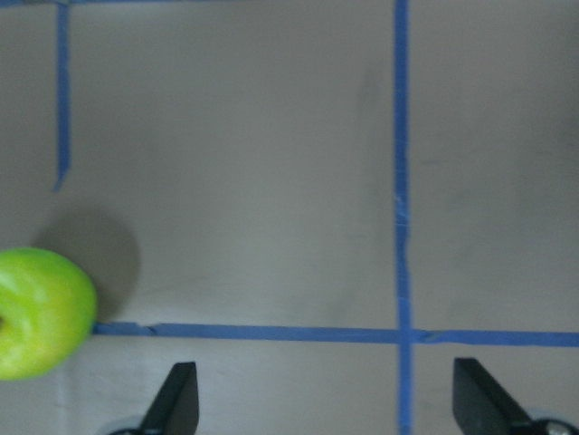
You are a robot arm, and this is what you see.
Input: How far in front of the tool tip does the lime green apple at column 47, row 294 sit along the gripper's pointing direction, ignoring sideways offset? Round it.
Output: Approximately 4 inches.
